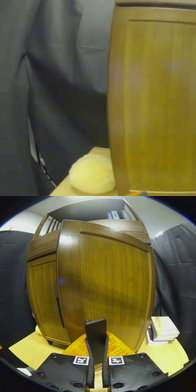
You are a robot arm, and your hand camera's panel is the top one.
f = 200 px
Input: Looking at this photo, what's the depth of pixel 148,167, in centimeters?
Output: 35.3
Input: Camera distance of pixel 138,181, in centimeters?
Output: 36.7
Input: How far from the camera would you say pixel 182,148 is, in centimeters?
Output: 32.3
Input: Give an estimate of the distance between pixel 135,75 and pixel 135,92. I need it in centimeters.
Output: 3.2
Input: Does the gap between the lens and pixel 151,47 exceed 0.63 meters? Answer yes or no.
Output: no
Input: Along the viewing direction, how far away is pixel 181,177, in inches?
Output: 13.3
